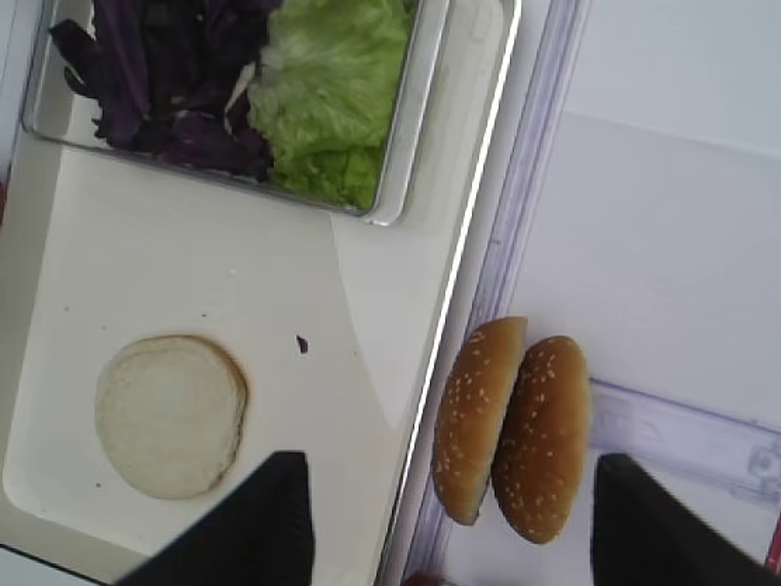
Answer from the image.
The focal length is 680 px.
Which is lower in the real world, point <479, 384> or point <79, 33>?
point <79, 33>
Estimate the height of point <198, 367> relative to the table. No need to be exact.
15 millimeters
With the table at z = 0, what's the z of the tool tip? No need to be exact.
237 millimeters
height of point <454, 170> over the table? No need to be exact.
0 millimeters
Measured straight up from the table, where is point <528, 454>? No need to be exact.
74 millimeters
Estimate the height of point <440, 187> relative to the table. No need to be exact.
0 millimeters
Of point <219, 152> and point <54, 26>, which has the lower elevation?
point <219, 152>
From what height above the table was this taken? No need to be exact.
352 millimeters
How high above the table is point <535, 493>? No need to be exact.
78 millimeters
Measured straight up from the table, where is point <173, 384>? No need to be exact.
15 millimeters
